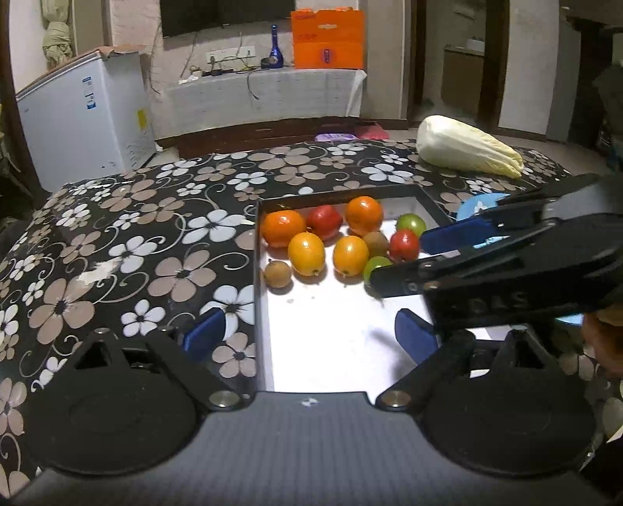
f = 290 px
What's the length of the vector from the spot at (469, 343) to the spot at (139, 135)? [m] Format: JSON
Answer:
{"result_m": 2.13}
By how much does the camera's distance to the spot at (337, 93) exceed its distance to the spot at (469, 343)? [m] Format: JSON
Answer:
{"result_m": 1.49}
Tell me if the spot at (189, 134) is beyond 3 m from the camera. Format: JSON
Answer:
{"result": false}
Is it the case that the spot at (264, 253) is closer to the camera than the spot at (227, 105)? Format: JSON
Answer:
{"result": true}
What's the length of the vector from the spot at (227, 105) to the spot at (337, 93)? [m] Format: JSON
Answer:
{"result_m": 0.66}
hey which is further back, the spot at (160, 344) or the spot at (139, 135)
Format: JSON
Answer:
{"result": "spot at (139, 135)"}
